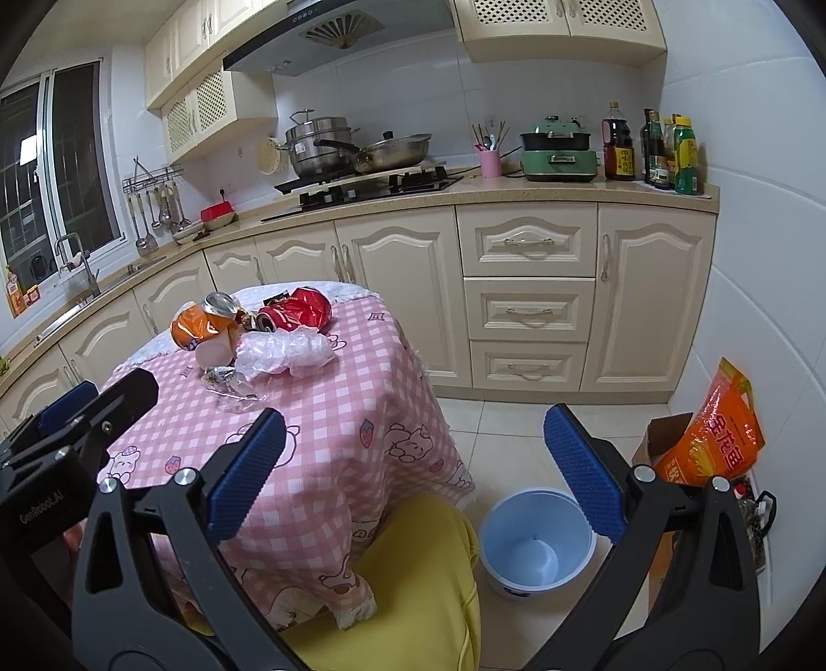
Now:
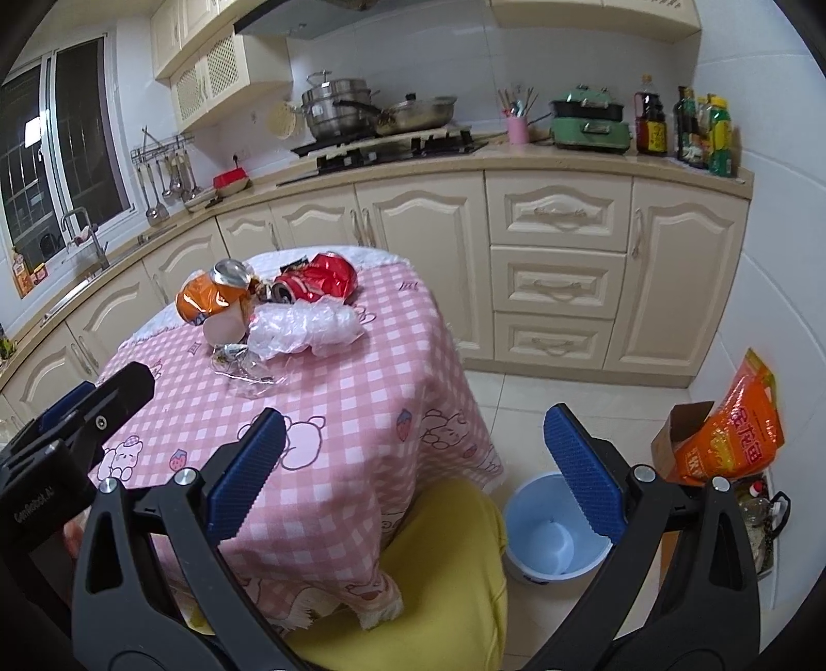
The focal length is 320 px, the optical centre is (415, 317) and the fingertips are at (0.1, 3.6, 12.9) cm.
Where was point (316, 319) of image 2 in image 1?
[293, 344]
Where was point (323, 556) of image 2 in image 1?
[296, 544]
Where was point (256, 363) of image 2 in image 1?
[242, 382]
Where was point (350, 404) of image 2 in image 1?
[321, 416]
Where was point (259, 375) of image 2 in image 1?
[245, 392]
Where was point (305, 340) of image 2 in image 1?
[284, 362]
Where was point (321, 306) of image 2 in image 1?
[298, 333]
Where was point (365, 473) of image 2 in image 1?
[332, 471]
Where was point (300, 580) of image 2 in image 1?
[276, 569]
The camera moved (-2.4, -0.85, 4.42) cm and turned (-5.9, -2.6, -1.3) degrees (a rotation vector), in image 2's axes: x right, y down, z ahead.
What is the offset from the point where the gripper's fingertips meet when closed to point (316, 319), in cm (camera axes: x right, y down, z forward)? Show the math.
Same point in image 1: (293, 344)
Lens distortion: too large to triangulate
Depth by eye ≈ 26.7 cm
Right of the camera ≈ -8.6 cm
Down from the camera ≈ 0.2 cm
Offset = (right, down, depth) − fingertips = (-8.6, 0.2, 26.7) − (0.1, 3.6, 12.9) = (-8.7, -3.4, 13.8) cm
Would the fingertips close on that exact spot? no
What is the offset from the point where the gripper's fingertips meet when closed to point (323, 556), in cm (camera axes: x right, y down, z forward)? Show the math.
Same point in image 1: (296, 544)
Lens distortion: significant, but it mostly cancels in the depth
Corrected for the turn = (296, 544) rotated by (5.9, 2.6, 1.3) degrees = (315, 492)
Disparity in y = 492 − 556 = -64 px
Pixels from centre = 492 − 317 = 175 px
Depth = (focal length × move down − pixels from centre × move ahead) / disparity = (320 × (-0.85) − 175 × 4.42) / (-64) = (-272 − 773.5) / (-64) = -1045.5 / (-64) = 16.3 cm
Right of the camera ≈ -6.2 cm
Down from the camera ≈ 16.0 cm
Offset = (right, down, depth) − fingertips = (-6.2, 16.0, 16.3) − (0.1, 3.6, 12.9) = (-6.3, 12.4, 3.4) cm
Would the fingertips close on that exact spot? no
